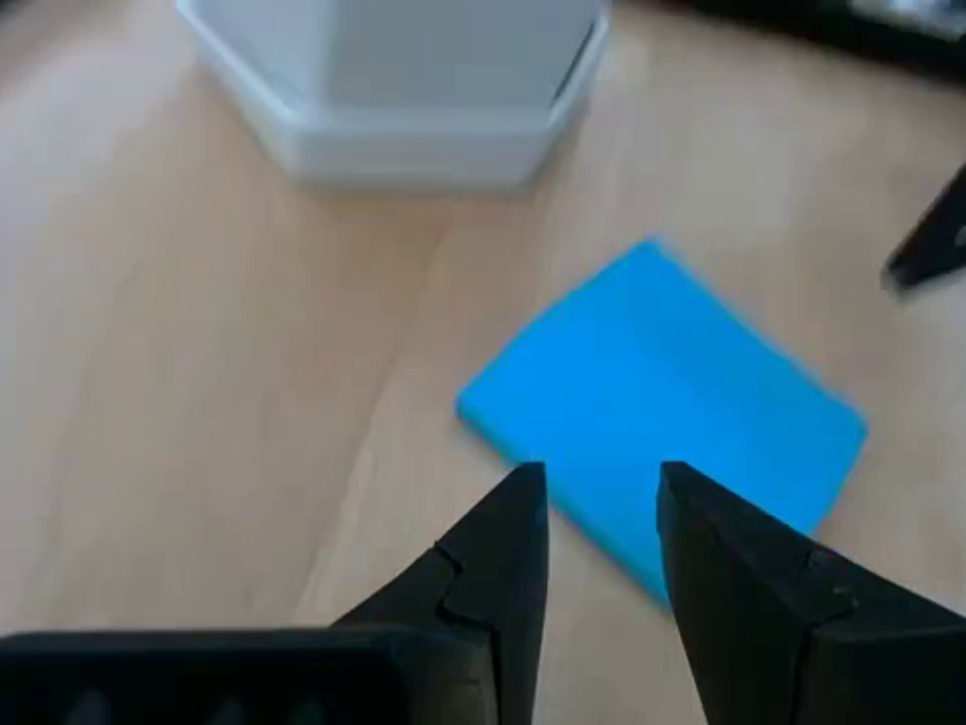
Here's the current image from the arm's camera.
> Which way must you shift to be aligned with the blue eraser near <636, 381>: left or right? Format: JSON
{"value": "right"}
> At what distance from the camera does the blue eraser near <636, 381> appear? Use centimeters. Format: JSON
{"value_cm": 15.3}
